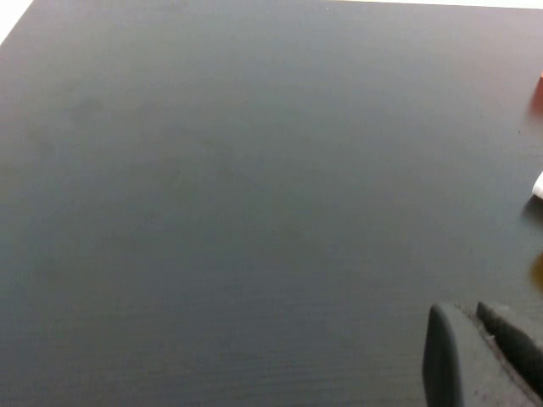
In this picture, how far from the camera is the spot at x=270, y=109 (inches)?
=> Approximately 14 in.
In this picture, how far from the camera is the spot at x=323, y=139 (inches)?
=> Approximately 13 in.
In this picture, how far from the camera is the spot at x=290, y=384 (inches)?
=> Approximately 8 in.
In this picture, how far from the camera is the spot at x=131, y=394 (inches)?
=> Approximately 7 in.
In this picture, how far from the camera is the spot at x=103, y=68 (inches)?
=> Approximately 15 in.
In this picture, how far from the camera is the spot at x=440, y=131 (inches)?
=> Approximately 13 in.
